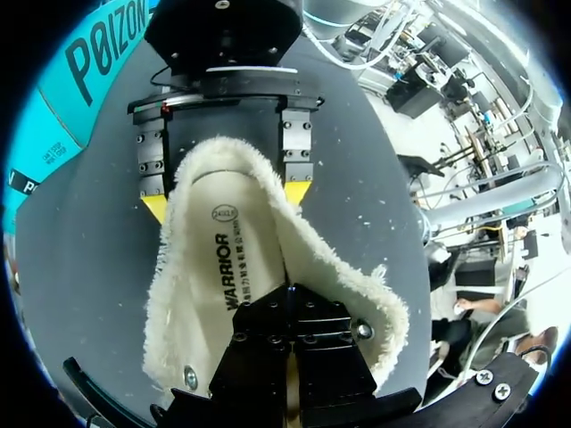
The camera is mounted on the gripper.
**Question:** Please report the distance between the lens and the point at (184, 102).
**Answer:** 9.0 centimetres

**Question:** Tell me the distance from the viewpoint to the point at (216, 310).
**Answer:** 9.8 centimetres

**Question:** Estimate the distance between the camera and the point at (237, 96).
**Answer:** 9.5 centimetres

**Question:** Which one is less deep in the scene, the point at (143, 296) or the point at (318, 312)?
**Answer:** The point at (318, 312)

